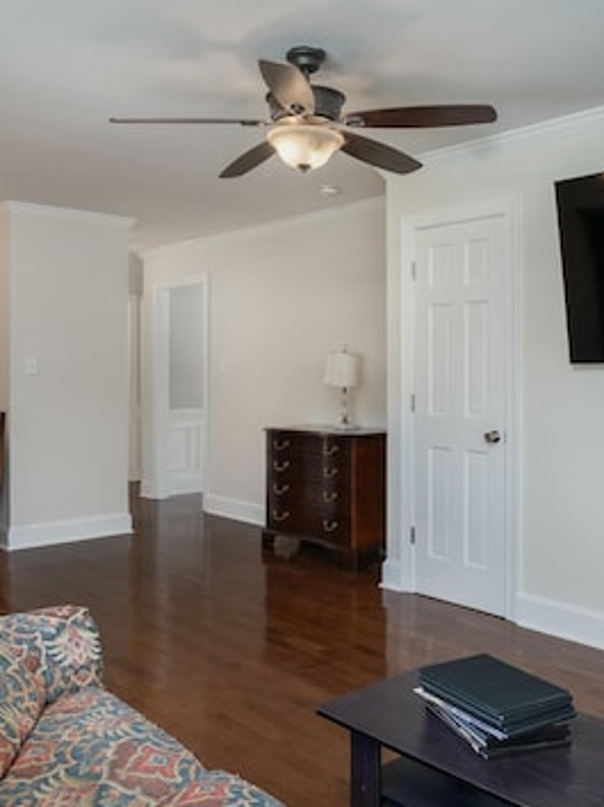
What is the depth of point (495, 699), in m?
1.78
